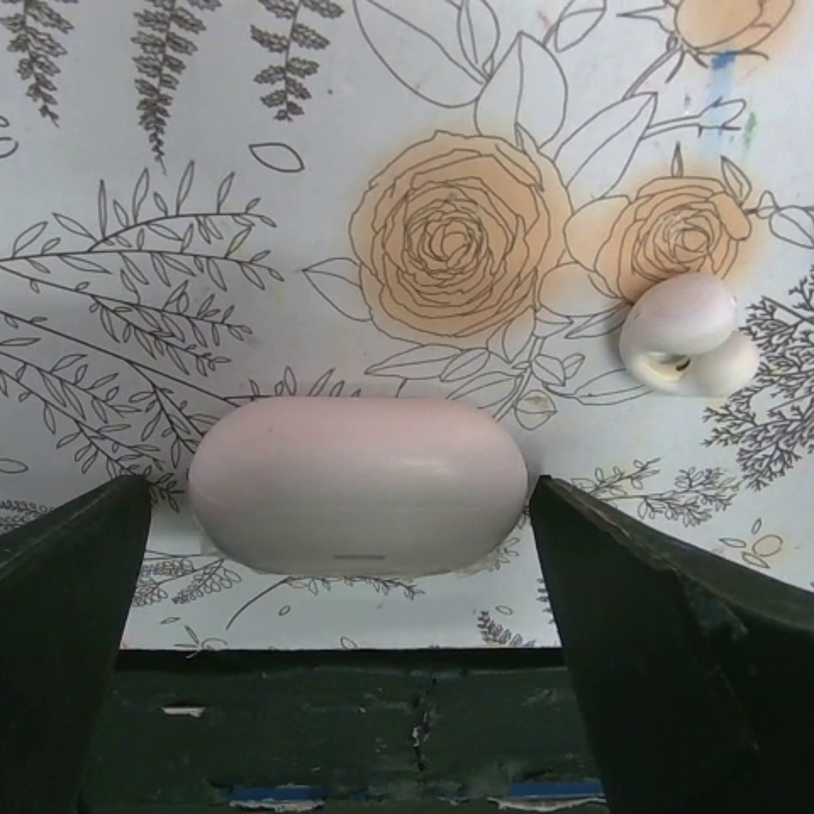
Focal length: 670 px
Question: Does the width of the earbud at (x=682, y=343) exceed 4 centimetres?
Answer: No

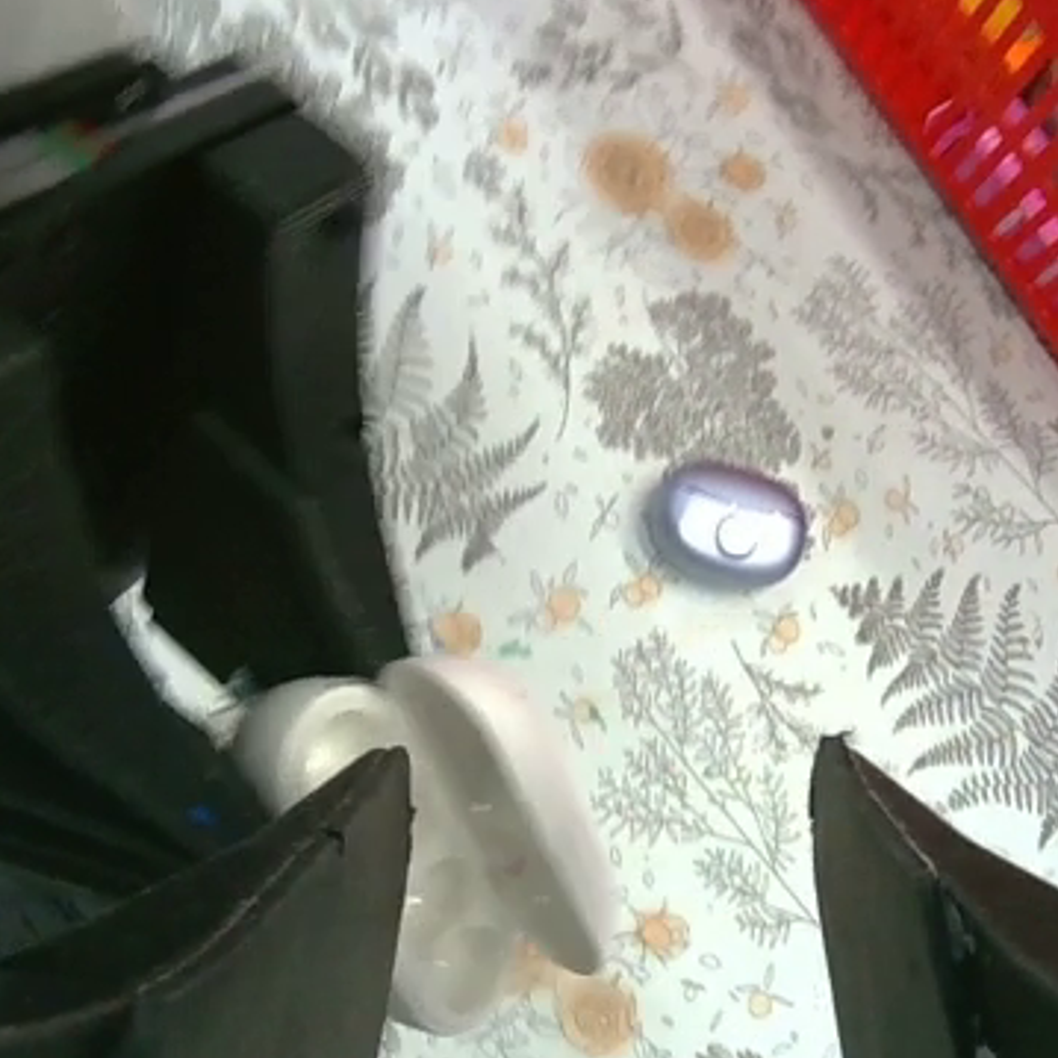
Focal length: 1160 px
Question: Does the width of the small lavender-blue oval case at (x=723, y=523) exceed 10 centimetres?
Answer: No

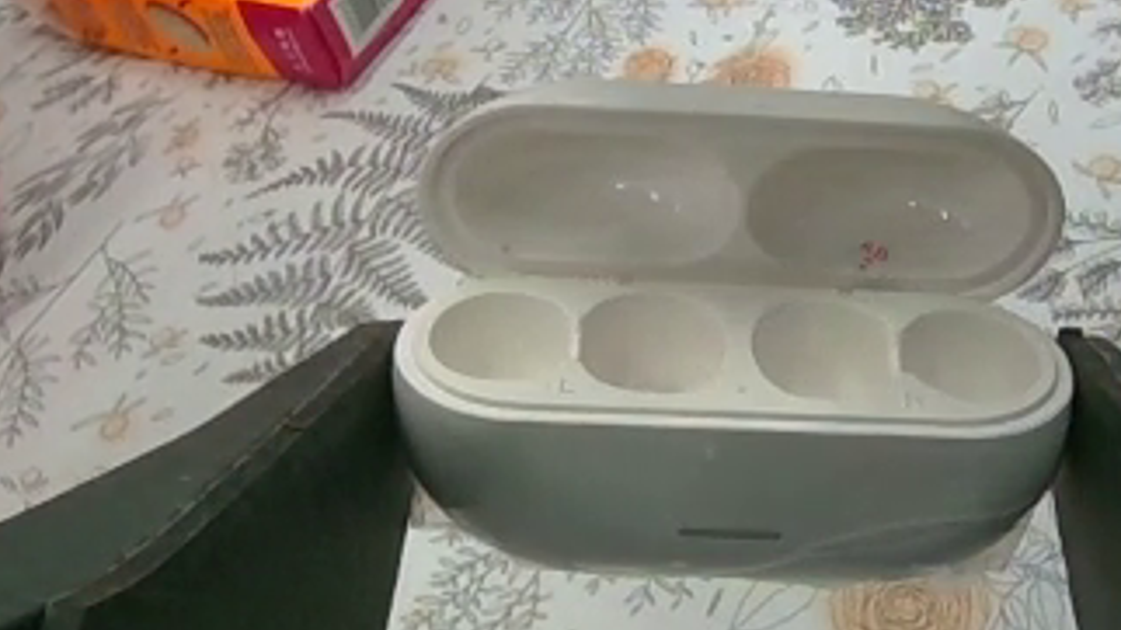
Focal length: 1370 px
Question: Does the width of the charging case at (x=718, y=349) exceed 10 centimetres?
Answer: No

